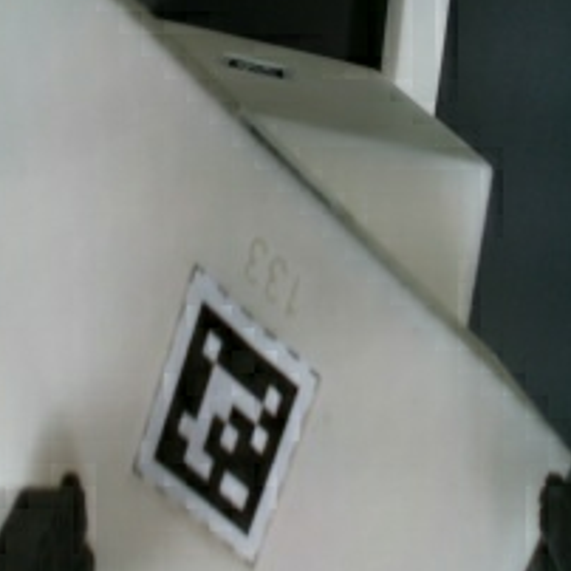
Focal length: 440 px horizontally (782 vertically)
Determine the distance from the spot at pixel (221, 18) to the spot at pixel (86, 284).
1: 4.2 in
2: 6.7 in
2: 6.7 in
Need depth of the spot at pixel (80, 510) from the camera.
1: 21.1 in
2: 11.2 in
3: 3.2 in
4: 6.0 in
3: 3.2 in
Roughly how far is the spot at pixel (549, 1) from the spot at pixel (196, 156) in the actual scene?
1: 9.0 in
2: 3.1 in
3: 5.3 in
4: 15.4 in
1: 9.0 in
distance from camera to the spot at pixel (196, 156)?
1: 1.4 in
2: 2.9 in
2: 2.9 in
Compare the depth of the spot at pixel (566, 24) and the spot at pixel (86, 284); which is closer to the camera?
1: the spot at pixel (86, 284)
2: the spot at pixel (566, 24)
1: the spot at pixel (86, 284)
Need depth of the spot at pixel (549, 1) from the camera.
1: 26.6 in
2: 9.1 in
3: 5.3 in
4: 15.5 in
2: 9.1 in
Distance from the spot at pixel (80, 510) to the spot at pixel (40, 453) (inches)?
0.4 in
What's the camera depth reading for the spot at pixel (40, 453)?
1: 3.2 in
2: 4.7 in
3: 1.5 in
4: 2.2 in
1: 3.2 in
